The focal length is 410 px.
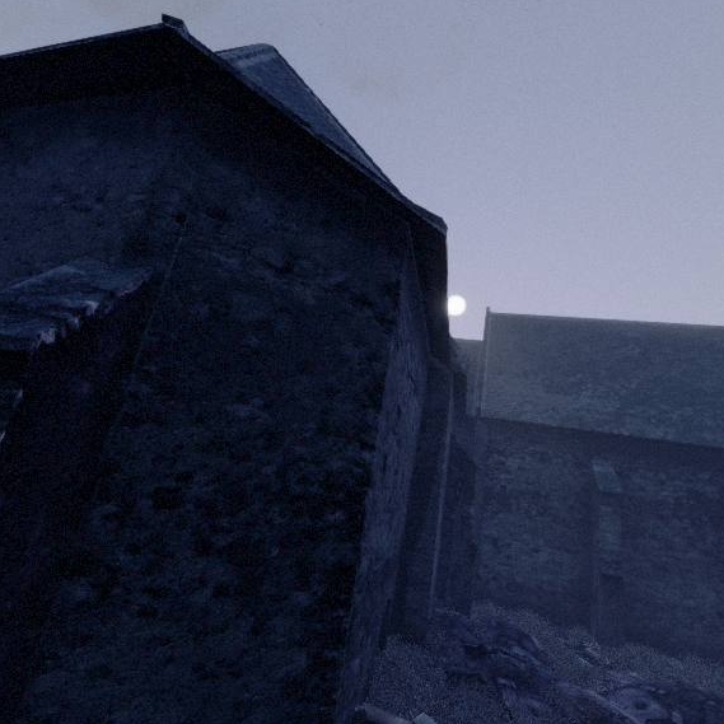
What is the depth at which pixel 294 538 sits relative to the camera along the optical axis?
4.37 m

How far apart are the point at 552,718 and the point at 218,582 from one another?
7148 millimetres

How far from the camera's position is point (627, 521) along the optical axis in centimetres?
1485

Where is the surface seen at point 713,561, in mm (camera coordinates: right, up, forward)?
(11467, -6517, 14036)

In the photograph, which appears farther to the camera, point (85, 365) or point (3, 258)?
point (3, 258)

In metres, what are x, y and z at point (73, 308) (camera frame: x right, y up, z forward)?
(-2.13, 0.40, 2.89)

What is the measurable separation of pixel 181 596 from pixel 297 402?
2.09 meters

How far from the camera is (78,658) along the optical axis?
3.17 metres

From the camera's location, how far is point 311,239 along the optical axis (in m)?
4.99

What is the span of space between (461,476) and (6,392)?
13712 millimetres

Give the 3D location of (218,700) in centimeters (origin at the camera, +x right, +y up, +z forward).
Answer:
(-131, -307, 373)

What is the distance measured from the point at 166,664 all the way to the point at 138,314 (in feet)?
10.2

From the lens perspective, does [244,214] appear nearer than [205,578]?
No

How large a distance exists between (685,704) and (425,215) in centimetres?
1105

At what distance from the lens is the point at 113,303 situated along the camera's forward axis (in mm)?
3308

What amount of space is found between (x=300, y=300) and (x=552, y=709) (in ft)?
28.8

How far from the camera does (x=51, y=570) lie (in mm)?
3138

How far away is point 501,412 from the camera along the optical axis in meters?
16.7

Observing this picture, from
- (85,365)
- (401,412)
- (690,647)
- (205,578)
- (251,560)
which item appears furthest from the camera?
(690,647)

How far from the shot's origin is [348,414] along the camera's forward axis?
4.98 metres

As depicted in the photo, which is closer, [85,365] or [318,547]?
[85,365]

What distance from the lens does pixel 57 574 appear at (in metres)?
3.16

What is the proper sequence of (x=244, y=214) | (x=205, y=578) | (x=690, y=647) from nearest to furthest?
1. (x=205, y=578)
2. (x=244, y=214)
3. (x=690, y=647)
